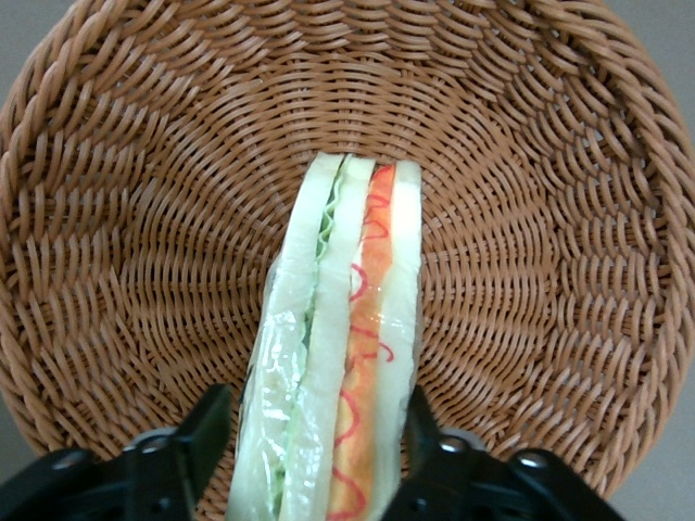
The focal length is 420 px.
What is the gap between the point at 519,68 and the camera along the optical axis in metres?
0.179

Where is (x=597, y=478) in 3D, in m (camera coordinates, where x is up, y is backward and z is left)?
(-0.091, -0.180, -0.107)

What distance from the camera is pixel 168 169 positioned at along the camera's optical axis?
0.665ft

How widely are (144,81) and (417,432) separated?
176 mm

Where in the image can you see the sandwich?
(342,358)

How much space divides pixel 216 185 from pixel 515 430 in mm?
194

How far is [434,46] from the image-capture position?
0.619 feet

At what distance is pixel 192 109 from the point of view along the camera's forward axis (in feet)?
0.647

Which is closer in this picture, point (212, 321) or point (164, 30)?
point (164, 30)

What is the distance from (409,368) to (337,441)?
32 millimetres

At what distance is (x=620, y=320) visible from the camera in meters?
0.187

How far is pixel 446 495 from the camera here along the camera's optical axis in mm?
86

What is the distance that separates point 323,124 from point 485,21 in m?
0.082

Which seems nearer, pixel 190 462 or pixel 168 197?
pixel 190 462

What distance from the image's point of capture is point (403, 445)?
14.1 centimetres

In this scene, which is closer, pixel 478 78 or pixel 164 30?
pixel 164 30

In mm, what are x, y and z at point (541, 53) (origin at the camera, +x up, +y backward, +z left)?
(86, -168, -77)

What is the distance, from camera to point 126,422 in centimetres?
20.2
